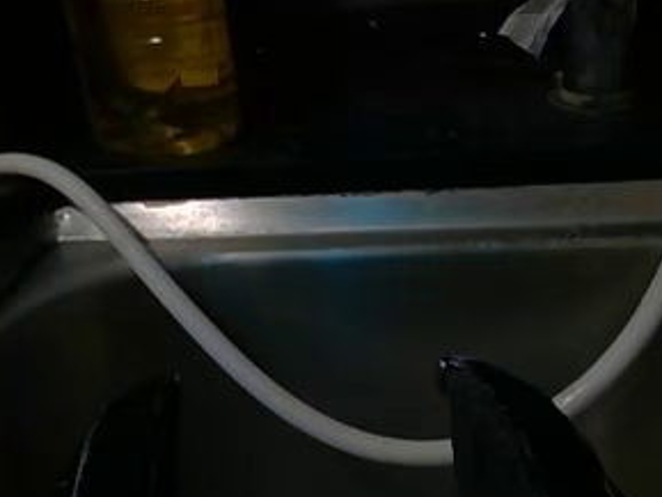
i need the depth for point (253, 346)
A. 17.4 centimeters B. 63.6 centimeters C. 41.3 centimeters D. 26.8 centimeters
C

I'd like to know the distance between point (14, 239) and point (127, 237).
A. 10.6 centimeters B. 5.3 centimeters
B

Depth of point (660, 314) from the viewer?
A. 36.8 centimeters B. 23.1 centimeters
A

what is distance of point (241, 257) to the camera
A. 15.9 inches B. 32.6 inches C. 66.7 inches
A

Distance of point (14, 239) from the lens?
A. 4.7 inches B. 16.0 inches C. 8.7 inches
B

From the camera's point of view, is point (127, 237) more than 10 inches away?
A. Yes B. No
A

